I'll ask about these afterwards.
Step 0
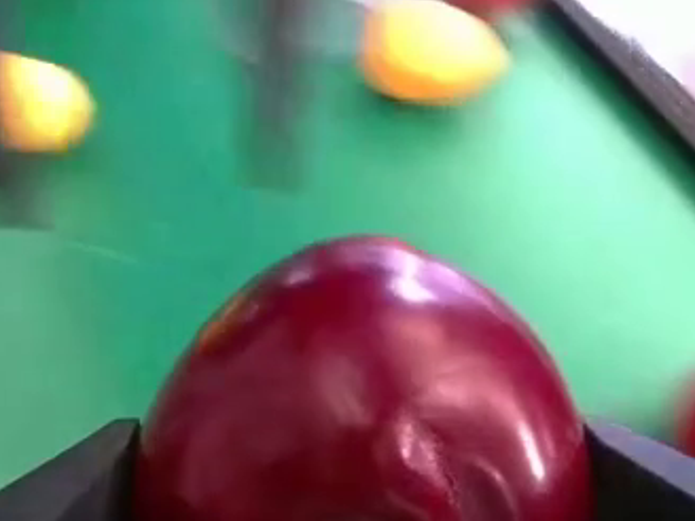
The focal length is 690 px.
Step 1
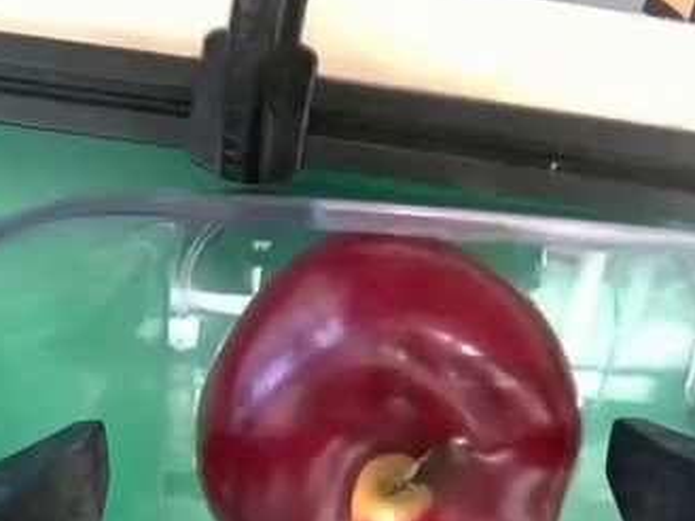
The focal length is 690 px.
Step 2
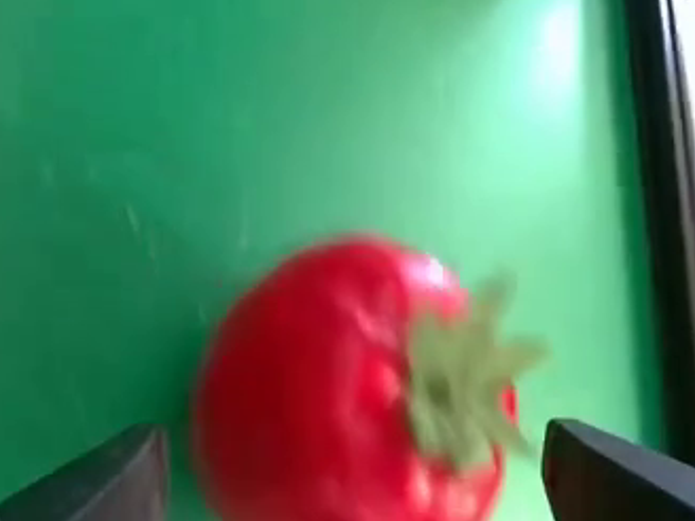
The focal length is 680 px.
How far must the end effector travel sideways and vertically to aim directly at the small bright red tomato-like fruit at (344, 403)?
0.004 m to the left and 0.002 m up.
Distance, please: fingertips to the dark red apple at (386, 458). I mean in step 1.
0.005 m.
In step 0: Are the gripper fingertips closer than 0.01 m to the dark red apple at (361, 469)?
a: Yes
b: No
b
